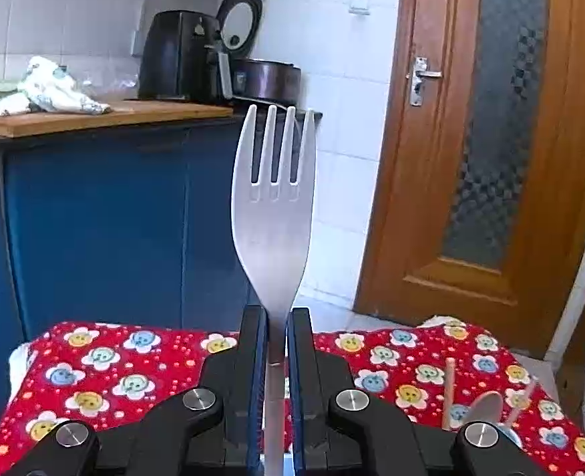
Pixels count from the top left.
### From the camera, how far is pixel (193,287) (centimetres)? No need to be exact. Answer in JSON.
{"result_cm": 108}

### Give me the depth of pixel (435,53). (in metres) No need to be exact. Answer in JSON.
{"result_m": 1.30}

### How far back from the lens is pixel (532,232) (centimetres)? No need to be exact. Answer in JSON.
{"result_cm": 135}

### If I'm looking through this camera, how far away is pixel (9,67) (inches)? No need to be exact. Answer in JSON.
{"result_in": 33}

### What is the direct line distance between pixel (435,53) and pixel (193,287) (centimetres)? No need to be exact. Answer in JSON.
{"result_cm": 112}

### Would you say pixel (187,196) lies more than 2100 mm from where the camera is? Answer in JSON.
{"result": false}

